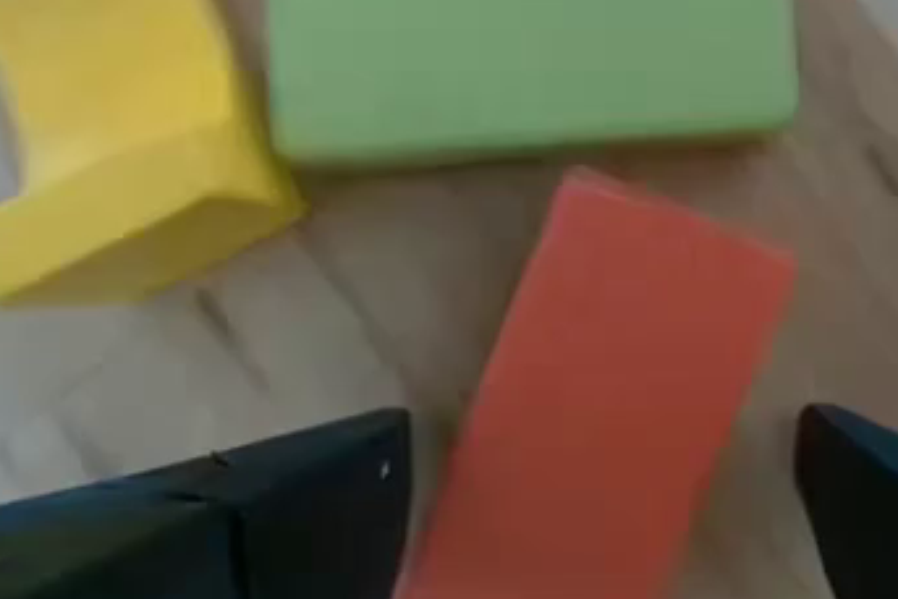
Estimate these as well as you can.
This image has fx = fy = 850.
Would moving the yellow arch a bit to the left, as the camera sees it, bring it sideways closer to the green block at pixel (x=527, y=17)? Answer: no
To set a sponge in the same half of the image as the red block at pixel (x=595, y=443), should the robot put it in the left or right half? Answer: right
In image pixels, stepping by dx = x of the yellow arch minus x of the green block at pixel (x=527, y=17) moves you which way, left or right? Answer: left
